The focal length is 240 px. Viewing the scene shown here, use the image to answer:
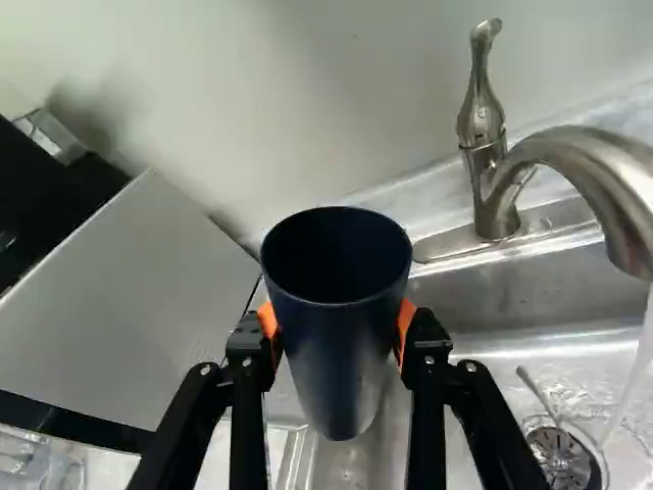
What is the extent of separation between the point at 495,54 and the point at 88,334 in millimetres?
624

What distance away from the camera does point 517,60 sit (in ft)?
0.988

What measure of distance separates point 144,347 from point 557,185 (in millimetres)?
660

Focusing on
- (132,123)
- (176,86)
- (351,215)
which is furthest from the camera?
(132,123)

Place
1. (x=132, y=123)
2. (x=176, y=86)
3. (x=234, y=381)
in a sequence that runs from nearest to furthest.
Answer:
(x=234, y=381)
(x=176, y=86)
(x=132, y=123)

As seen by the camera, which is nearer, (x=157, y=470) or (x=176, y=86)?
(x=157, y=470)

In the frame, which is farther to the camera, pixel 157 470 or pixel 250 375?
pixel 250 375

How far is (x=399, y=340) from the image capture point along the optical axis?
0.468 feet

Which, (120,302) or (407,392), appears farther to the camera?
(407,392)

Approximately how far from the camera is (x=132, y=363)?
1.099ft

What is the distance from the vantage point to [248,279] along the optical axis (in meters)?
0.550

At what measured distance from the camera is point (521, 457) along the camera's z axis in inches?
3.21

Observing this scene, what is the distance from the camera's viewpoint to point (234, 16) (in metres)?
0.310

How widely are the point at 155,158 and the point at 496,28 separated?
1.887 ft

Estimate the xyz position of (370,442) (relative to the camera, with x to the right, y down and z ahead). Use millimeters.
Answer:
(59, 310, 404)

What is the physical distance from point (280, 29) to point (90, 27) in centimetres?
29.3

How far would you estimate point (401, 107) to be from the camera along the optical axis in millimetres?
360

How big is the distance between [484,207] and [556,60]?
0.202 metres

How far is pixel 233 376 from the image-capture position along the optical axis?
4.60 inches

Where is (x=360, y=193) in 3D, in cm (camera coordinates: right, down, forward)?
(4.8, -11.9, 46.6)

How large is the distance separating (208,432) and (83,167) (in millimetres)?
474

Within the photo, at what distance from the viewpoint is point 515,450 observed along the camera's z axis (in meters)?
0.084

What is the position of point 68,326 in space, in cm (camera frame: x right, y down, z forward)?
(-32.4, 8.5, 28.8)
